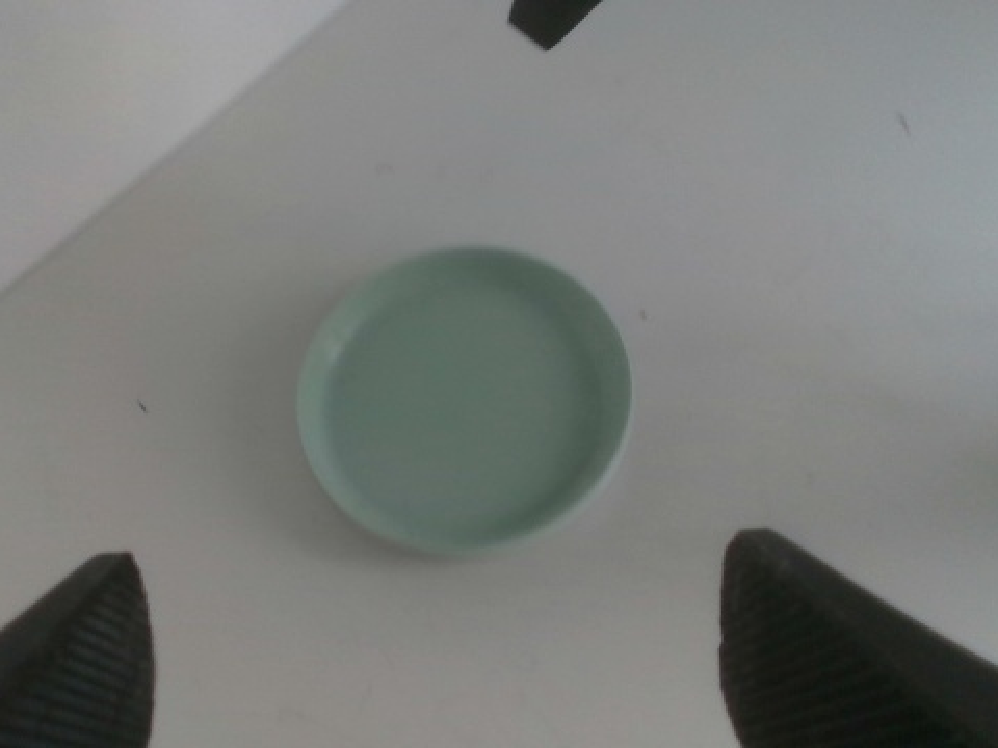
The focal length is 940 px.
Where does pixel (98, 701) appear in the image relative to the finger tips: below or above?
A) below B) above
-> A) below
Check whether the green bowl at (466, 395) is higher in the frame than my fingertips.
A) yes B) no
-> A) yes
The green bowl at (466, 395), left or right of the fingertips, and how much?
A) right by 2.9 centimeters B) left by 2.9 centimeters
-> A) right by 2.9 centimeters
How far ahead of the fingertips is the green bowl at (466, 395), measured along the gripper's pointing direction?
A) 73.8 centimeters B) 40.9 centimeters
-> B) 40.9 centimeters
